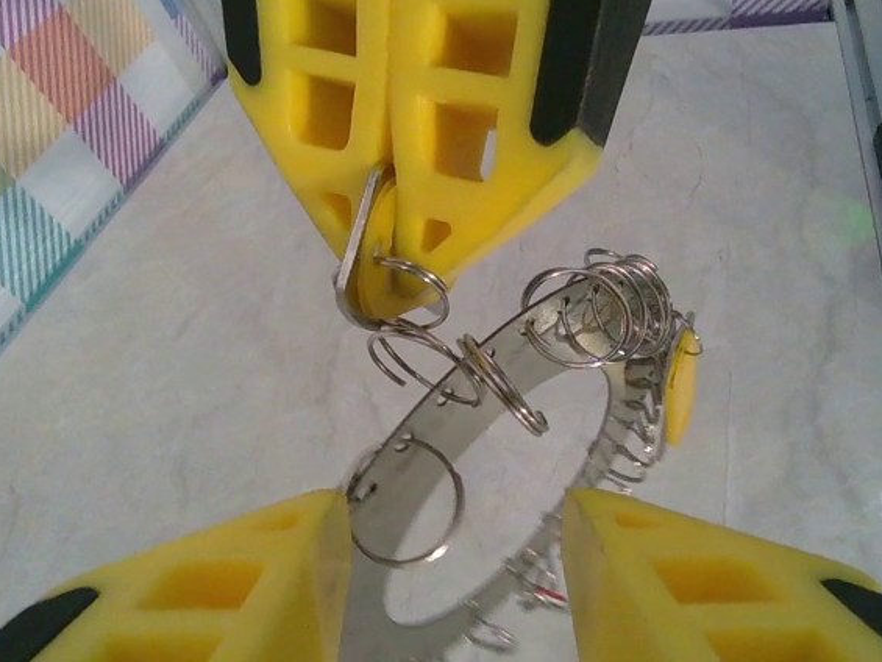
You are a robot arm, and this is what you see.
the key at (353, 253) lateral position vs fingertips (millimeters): left: 14
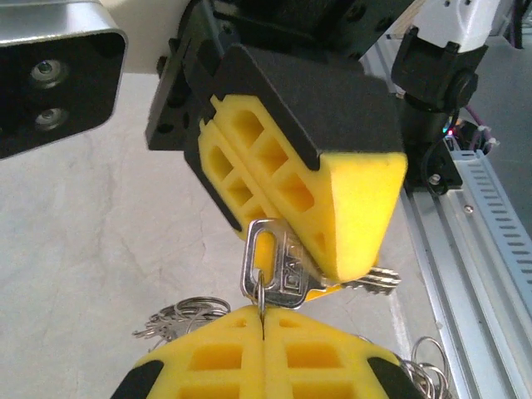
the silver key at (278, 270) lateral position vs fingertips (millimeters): right: 4
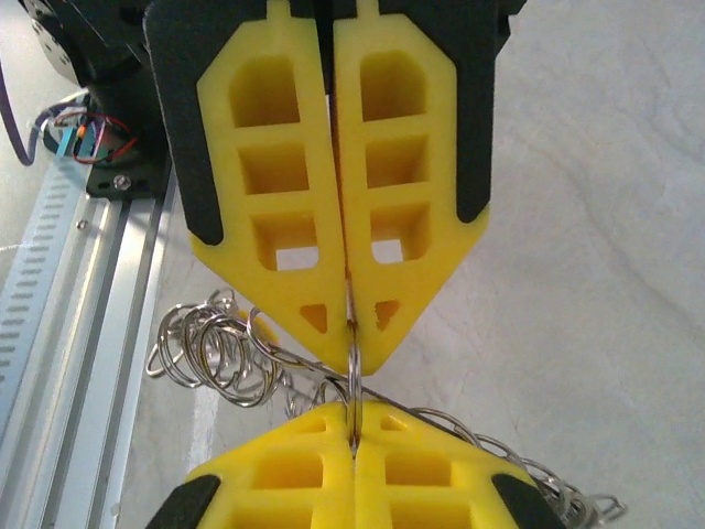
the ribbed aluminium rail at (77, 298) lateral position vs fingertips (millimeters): left: 215
